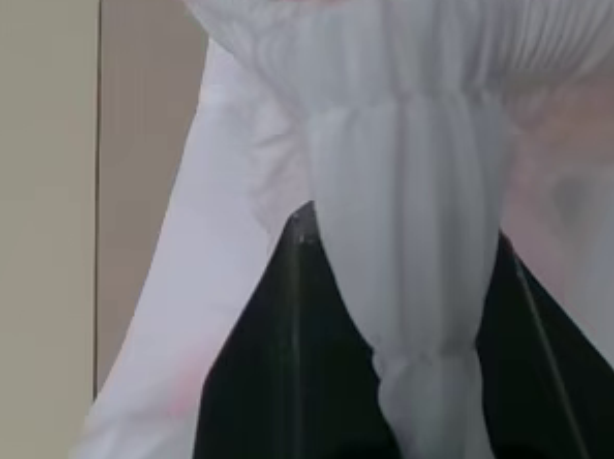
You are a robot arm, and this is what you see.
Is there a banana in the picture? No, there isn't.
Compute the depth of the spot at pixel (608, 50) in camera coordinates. approximately 3 inches
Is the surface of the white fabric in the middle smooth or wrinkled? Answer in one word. Wrinkled
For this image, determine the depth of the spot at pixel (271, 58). approximately 3 inches
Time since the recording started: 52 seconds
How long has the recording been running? 52 seconds
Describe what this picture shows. A close-up of gathered white fabric hanging down between two dark, pointed gripper fingers, with a beige surface on the left.
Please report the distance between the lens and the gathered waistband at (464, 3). approximately 2 inches
